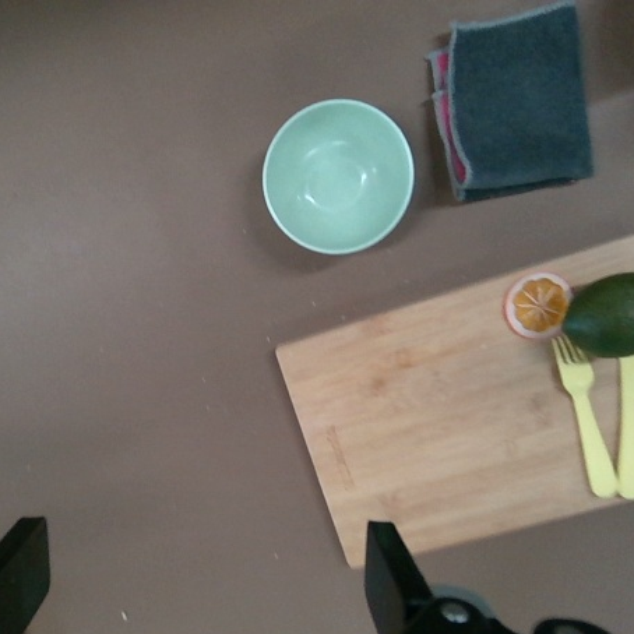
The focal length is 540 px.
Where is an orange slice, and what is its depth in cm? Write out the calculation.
Position in the image: (538, 300)
Edges: (525, 337), (547, 272)
Size in pixels = sqrt((547 - 525)^2 + (337 - 272)^2) = 69 px
Actual size: about 5.9 cm
Depth = focal length * actual size / size in pixels = 540 * 5.9 / 69 = 46.2 cm
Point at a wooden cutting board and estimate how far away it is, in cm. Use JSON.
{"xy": [435, 415], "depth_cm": 50.1}
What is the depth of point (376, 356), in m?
0.49
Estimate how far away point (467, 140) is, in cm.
44.0
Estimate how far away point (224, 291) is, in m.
0.52
